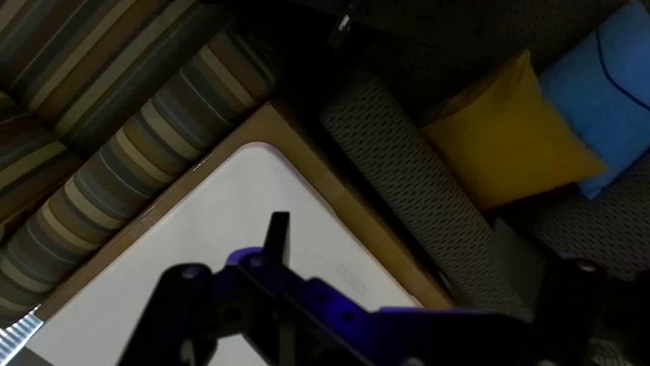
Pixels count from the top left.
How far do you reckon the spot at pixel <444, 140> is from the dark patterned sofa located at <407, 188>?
0.133 metres
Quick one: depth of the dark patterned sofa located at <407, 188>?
0.687 metres
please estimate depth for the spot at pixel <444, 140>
0.729 metres
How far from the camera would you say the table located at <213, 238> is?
0.635 metres
